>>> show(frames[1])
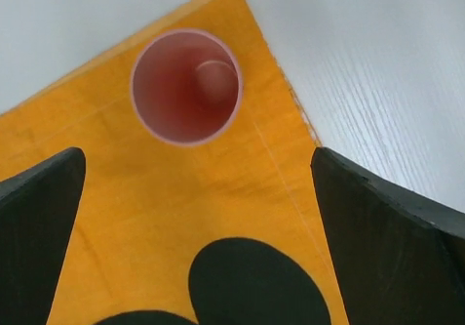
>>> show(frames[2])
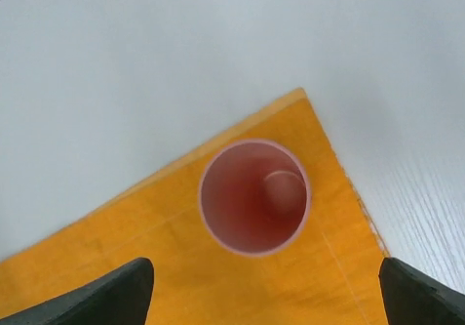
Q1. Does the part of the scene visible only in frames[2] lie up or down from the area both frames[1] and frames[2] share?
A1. up

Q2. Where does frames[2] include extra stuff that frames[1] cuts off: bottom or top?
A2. top

